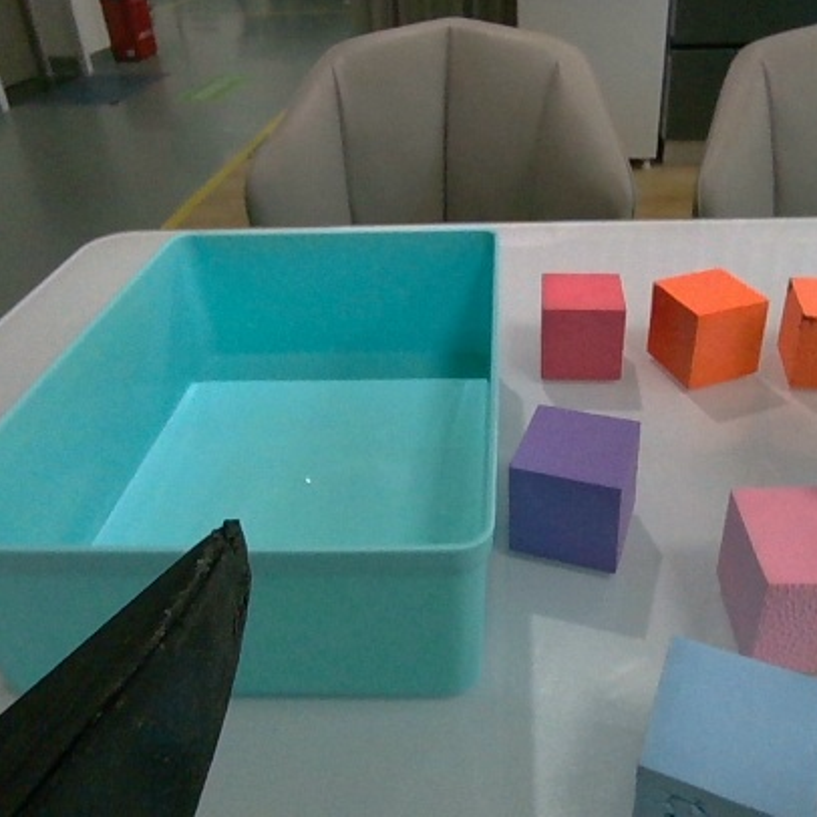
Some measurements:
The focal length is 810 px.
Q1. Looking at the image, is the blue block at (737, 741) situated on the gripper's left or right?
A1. right

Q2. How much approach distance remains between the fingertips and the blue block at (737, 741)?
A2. approximately 94 mm

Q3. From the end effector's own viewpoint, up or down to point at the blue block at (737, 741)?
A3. down

